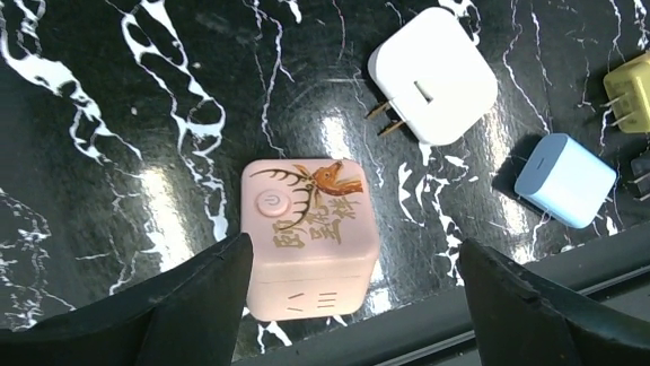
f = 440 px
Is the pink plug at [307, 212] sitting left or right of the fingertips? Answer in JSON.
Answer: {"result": "left"}
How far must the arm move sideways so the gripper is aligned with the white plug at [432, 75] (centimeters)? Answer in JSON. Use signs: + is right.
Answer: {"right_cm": 3.8}
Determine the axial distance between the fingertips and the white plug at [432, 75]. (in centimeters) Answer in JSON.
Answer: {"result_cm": 11.8}
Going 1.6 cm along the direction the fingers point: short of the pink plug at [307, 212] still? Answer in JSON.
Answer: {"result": true}
